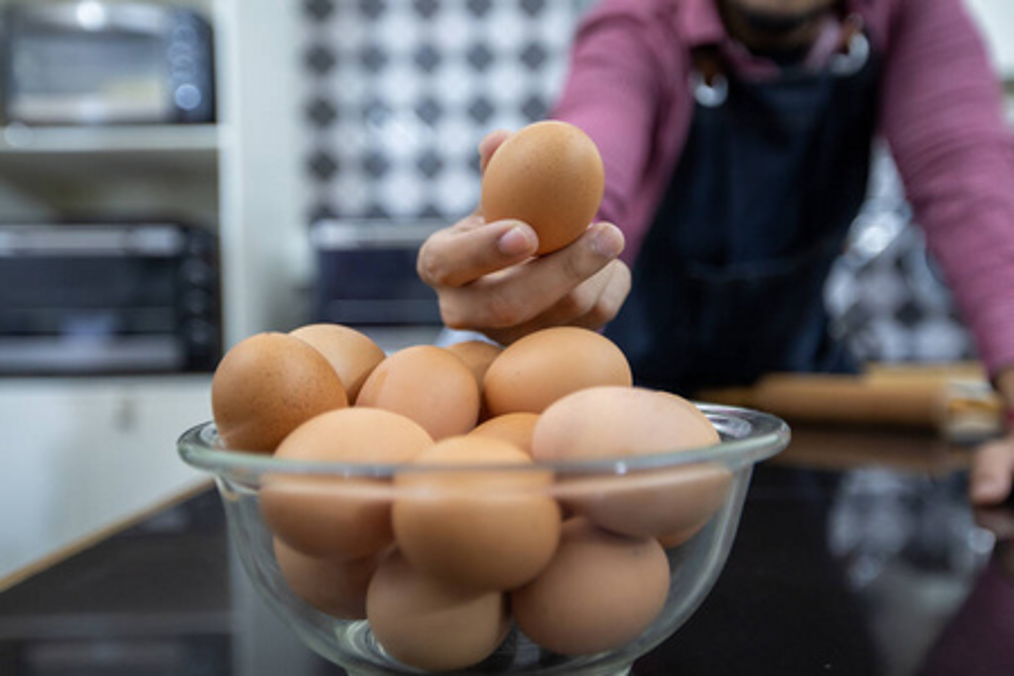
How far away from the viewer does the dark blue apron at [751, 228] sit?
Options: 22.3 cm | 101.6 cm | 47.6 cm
101.6 cm
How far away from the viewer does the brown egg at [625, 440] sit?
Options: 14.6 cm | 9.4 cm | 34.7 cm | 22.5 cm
34.7 cm
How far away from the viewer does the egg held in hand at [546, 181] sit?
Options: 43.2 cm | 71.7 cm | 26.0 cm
43.2 cm
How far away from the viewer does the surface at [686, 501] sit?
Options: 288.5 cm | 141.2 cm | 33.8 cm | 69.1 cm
33.8 cm
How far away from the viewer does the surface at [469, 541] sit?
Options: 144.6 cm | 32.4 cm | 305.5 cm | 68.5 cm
32.4 cm
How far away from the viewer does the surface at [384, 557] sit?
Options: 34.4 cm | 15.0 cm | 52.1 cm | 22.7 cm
34.4 cm
